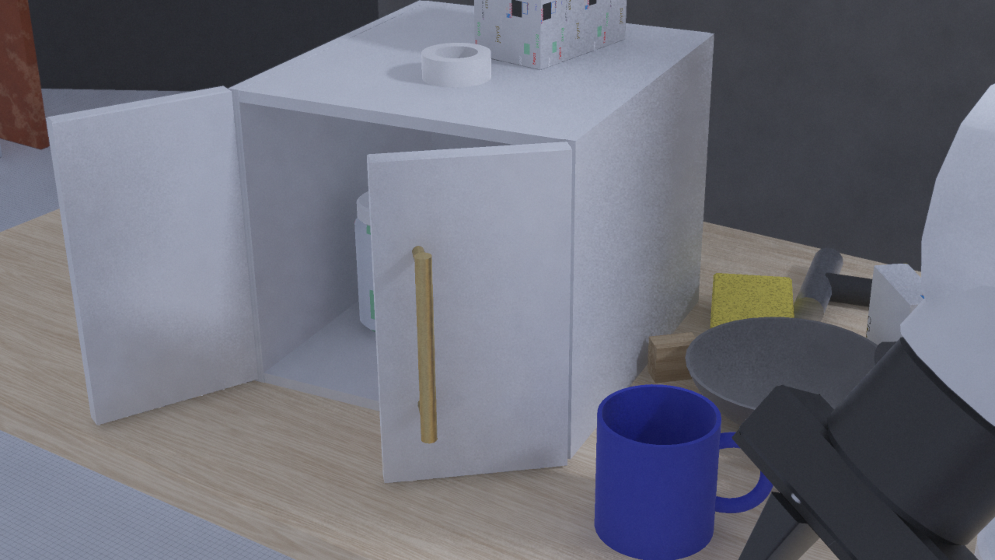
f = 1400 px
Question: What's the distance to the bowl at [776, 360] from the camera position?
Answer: about 1102mm

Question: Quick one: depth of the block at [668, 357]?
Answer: about 1095mm

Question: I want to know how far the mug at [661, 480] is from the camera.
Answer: about 868mm

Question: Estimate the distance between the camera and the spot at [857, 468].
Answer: about 473mm

